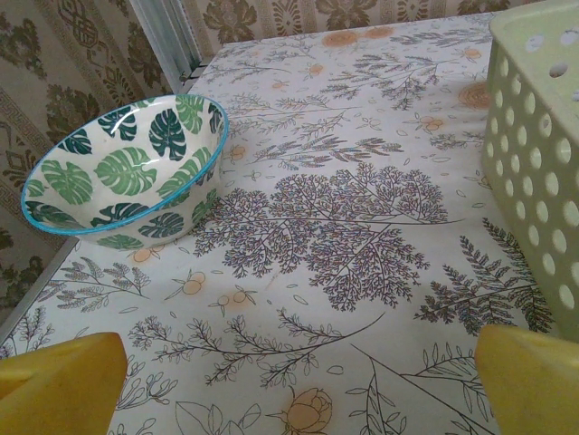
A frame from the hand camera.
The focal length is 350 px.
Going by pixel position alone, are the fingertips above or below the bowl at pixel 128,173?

below

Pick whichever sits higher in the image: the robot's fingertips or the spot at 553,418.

the robot's fingertips

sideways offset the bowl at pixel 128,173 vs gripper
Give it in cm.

left: 11.9cm

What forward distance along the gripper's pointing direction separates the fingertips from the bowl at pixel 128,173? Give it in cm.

16.8cm

